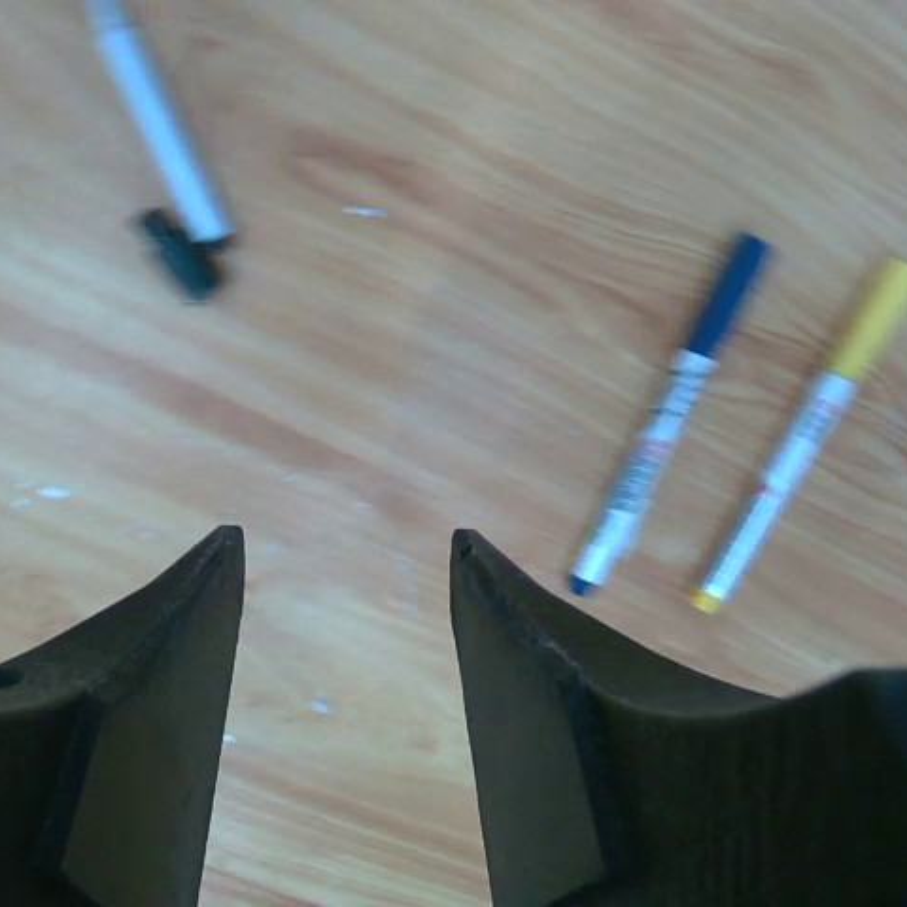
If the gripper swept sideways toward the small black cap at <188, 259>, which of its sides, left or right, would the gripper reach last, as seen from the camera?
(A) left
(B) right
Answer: (A) left
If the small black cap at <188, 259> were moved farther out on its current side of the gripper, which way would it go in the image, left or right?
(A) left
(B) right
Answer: (A) left
